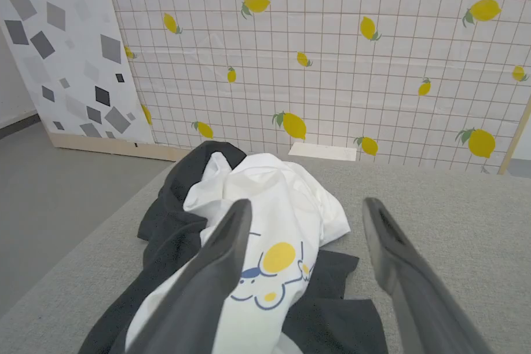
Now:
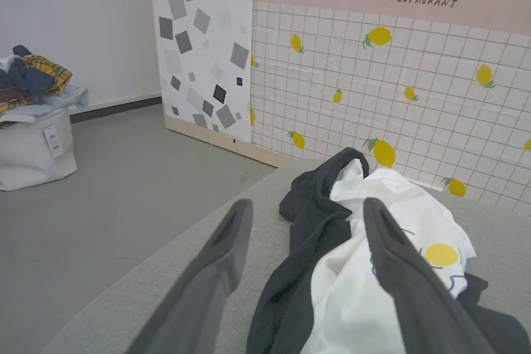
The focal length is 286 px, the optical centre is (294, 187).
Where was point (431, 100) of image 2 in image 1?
[324, 63]
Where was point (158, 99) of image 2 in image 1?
[36, 116]
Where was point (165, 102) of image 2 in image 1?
[44, 119]
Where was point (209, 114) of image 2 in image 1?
[98, 121]
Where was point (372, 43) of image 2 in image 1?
[251, 11]
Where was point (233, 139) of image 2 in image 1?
[134, 143]
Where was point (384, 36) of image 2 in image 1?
[261, 1]
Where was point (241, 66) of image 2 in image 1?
[117, 61]
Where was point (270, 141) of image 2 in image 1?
[175, 137]
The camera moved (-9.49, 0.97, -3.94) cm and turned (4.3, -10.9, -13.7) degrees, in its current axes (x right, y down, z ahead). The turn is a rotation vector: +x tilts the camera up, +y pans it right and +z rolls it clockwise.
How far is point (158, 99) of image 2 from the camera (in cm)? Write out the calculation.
Match in image 1: (36, 116)
Lens distortion: too large to triangulate
Depth ≈ 186.8 cm
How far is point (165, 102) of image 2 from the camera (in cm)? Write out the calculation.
Match in image 1: (44, 119)
Lens distortion: too large to triangulate
Depth ≈ 145.5 cm
